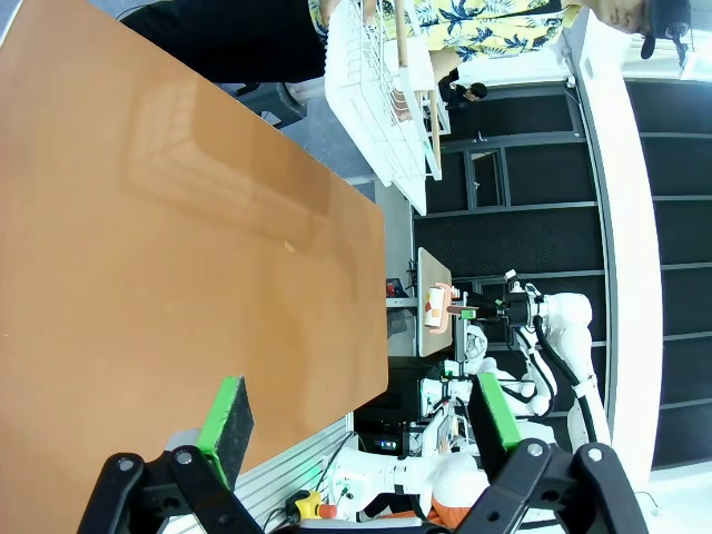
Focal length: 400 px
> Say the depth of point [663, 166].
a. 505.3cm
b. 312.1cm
b
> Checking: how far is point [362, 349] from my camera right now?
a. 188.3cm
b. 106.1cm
b
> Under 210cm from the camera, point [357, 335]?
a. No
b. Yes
b
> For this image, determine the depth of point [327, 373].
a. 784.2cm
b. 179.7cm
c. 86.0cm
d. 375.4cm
c
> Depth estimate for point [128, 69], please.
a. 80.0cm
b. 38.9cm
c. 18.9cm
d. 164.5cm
b
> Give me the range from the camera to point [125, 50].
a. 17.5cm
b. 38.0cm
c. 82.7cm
b
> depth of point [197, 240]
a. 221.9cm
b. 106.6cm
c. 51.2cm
c
